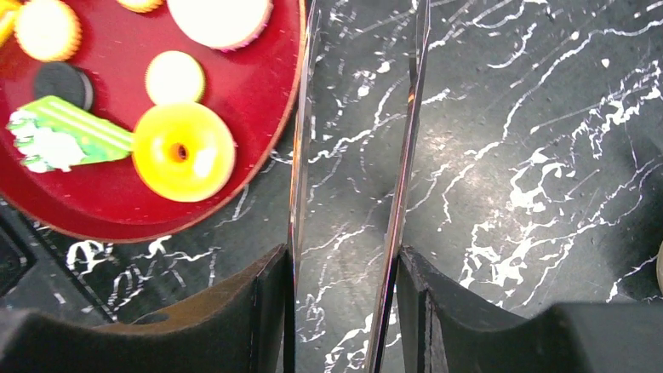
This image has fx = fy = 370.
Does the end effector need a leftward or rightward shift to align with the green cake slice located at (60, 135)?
Left
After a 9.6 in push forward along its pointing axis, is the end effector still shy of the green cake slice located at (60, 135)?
No
